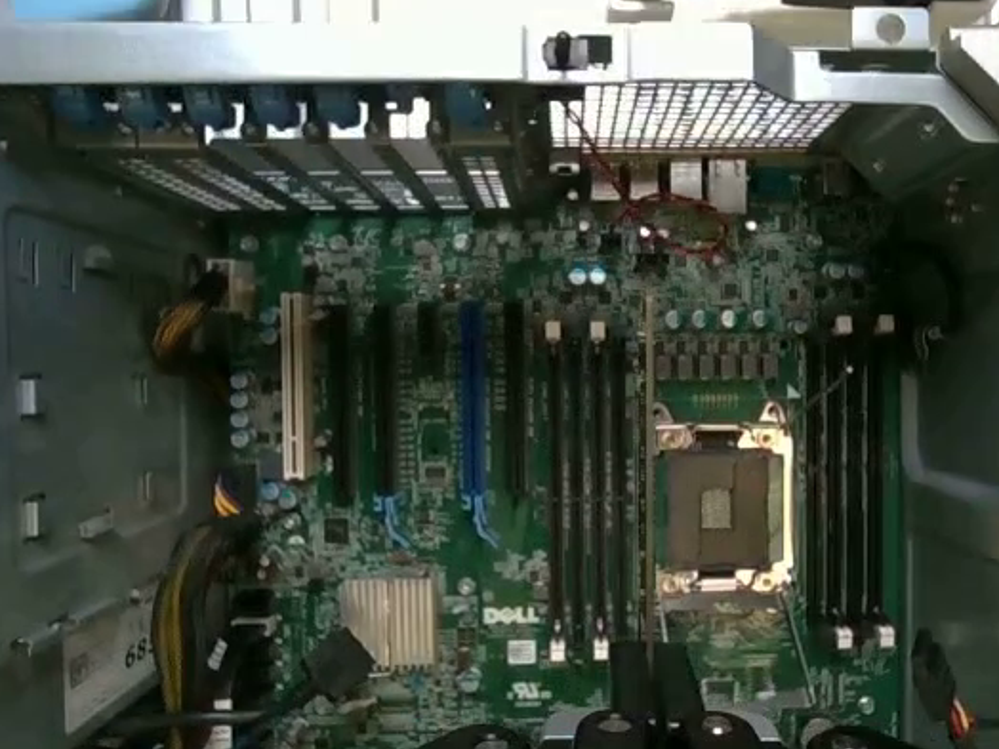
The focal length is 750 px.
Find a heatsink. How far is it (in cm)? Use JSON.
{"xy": [389, 618], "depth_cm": 35.8}
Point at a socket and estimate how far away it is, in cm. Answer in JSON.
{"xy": [719, 513], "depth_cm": 36.8}
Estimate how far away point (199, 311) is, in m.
0.294
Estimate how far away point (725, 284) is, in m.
0.369
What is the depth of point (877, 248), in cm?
37.1
